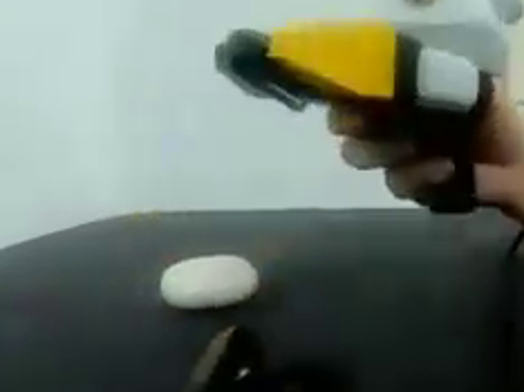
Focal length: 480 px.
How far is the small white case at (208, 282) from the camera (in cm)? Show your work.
Physical size: about 6.5 cm
Edge pixels: (159, 287), (259, 277)
Size in pixels = sqrt((259 - 159)^2 + (287 - 277)^2) = 100 px
Distance from the camera = focal length * physical size / size in pixels = 480 * 6.5 / 100 = 31.2 cm
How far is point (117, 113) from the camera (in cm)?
75.7
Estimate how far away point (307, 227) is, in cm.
55.1
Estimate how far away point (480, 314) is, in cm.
25.8
